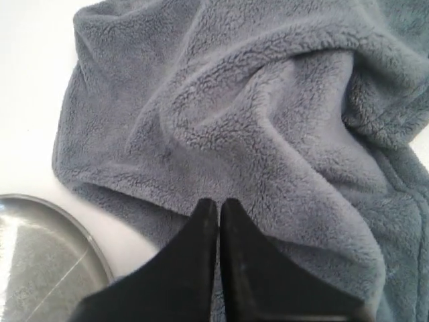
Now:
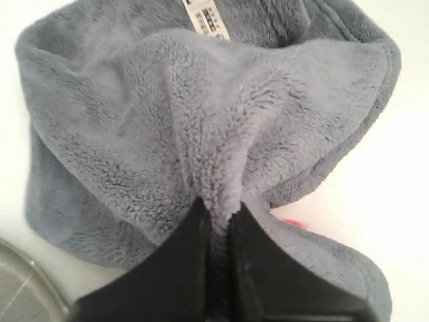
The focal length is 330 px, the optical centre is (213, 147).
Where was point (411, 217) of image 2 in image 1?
out of view
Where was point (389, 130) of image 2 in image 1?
out of view
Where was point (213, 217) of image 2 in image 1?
on the gripper
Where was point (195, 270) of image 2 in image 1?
on the gripper
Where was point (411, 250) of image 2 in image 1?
out of view
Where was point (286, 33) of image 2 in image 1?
out of view
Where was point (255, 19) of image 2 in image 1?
out of view
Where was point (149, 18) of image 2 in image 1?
out of view
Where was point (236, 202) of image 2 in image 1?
moved
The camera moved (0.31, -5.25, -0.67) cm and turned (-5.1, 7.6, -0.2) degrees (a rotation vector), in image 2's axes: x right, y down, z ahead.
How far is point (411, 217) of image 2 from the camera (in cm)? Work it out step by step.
In image 1: out of view, so can't triangulate
Estimated depth ≈ 23.8 cm
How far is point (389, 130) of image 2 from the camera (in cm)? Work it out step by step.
In image 1: out of view, so can't triangulate
Estimated depth ≈ 25.1 cm
